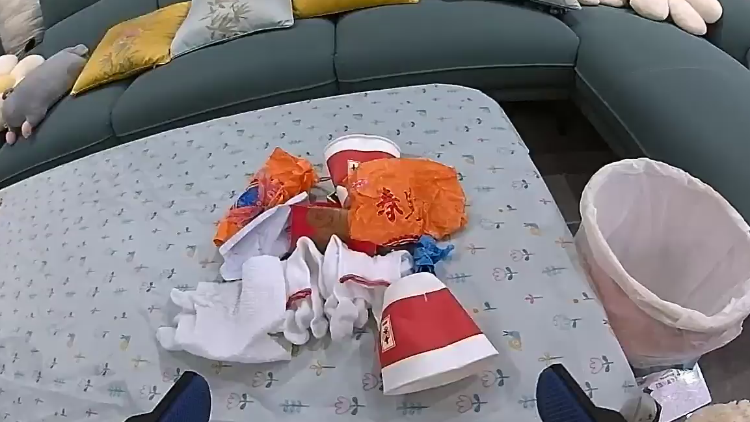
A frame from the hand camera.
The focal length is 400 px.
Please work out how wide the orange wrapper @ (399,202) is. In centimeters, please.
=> 8.6 centimeters
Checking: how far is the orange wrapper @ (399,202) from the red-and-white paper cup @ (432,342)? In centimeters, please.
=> 14.8 centimeters
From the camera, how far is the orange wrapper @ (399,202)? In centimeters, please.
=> 38.3 centimeters
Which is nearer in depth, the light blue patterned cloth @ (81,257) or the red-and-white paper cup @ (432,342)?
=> the red-and-white paper cup
